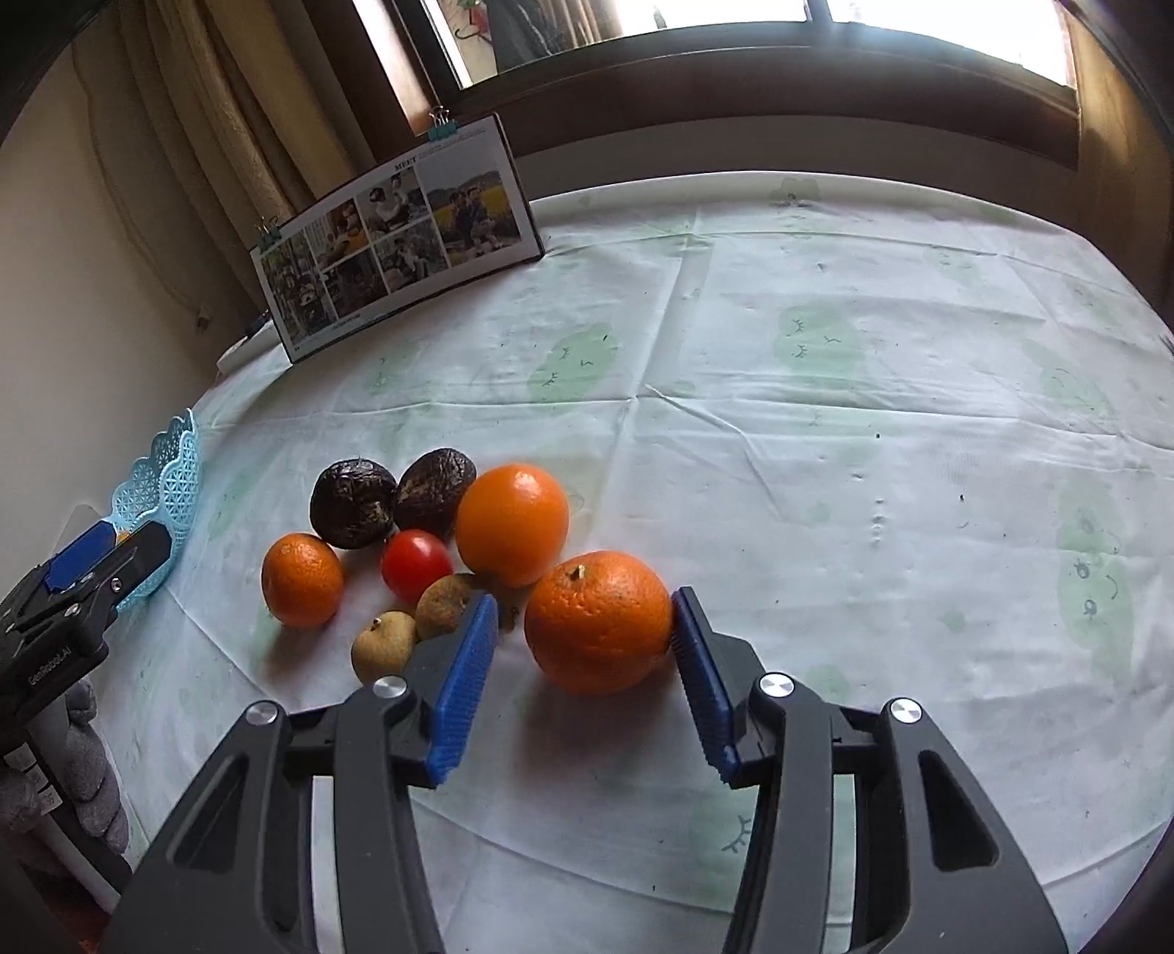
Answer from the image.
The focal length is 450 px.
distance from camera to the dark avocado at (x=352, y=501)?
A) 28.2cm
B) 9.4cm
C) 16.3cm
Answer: C
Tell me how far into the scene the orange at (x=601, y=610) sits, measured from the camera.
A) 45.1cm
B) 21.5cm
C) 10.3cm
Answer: C
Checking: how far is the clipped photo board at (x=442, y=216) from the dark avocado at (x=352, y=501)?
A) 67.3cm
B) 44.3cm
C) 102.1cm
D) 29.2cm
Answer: D
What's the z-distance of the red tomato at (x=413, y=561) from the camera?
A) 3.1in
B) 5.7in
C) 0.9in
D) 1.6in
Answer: B
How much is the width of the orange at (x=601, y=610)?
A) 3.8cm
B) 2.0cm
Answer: A
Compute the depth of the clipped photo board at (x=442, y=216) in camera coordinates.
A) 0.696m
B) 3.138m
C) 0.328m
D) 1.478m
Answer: C
